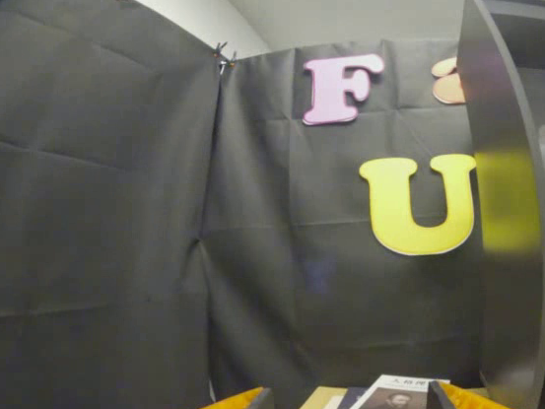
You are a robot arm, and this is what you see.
(1) How far apart, point to point, are the grey cabinet seen at <510, 179> and the spot at <201, 63>? Answer in a sentence.
Solution: The distance is about 117.2 centimetres.
(2) Hey, which is nearer the camera, the grey cabinet seen at <510, 179> or the spot at <115, 264>? Answer in a sentence.
Solution: The grey cabinet seen at <510, 179> is nearer.
(3) Which has more distance from the camera: the spot at <310, 13> or the spot at <92, 314>? Answer in a sentence.
Solution: The farther one is the spot at <310, 13>.
(4) Which object, the spot at <402, 279> or the spot at <201, 63>, has more distance to the camera? Answer in a sentence.
Solution: I'd go with the spot at <201, 63>.
(5) Where along the depth axis is the spot at <156, 367>, counting from the camera? Tell me briefly.
Solution: About 71.0 centimetres from the camera.
(6) depth from camera for the spot at <331, 256>
Tell me briefly.
Solution: 89.7 centimetres.
